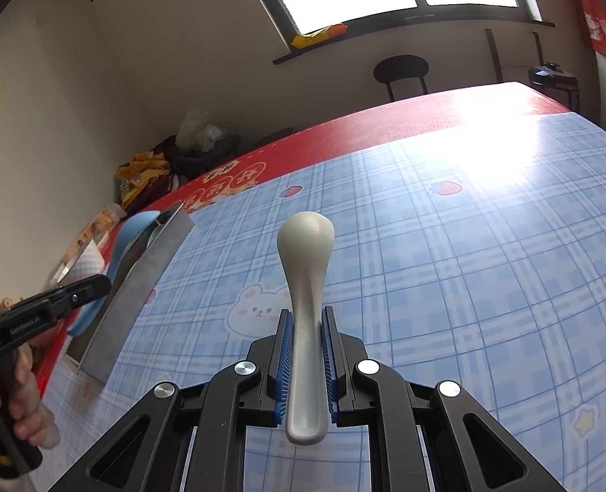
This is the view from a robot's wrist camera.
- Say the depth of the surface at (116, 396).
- Its depth is about 18.0 centimetres.
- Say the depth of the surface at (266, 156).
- Its depth is about 47.8 centimetres.
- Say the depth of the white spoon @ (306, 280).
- Its depth is about 13.5 centimetres.
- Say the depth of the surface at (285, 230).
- Its depth is about 15.4 centimetres.
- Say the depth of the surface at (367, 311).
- Its depth is about 15.4 centimetres.
